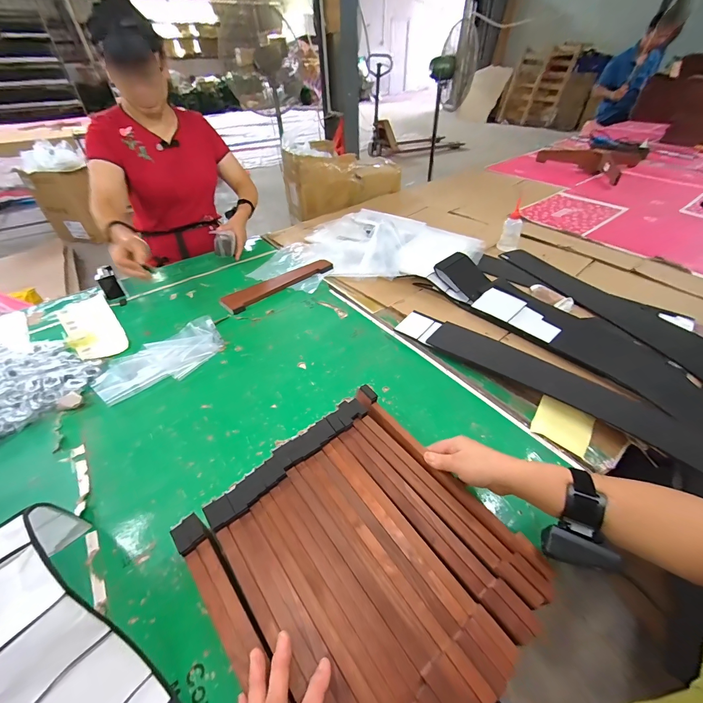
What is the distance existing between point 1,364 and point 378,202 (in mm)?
1308

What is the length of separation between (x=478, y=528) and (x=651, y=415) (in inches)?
15.87

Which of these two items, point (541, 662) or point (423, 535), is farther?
point (541, 662)

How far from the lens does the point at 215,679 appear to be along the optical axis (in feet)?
1.162

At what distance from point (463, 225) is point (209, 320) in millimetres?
939

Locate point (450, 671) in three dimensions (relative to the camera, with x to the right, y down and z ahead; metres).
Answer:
(0.098, 0.318, 0.319)

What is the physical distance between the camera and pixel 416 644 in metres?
0.341

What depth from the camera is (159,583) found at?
16.55 inches

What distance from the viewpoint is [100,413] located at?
0.630 meters

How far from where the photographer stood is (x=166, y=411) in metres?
0.632

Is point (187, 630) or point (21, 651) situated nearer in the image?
point (21, 651)

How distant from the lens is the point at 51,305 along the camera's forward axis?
3.029ft

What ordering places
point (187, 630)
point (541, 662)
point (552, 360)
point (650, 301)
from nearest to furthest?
point (187, 630) → point (552, 360) → point (541, 662) → point (650, 301)

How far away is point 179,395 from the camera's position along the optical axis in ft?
2.161

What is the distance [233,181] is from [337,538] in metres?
1.294

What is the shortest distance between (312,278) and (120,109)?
779 mm

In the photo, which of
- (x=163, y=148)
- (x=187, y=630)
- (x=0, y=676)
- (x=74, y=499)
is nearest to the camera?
(x=0, y=676)

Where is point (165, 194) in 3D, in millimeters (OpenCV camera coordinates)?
(-628, -530, 1089)

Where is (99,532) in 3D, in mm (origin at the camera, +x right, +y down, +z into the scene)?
(-366, 262, 468)

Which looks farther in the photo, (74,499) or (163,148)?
(163,148)

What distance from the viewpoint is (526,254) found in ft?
3.410

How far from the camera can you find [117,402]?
2.121ft

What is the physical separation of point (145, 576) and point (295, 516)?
0.710 feet
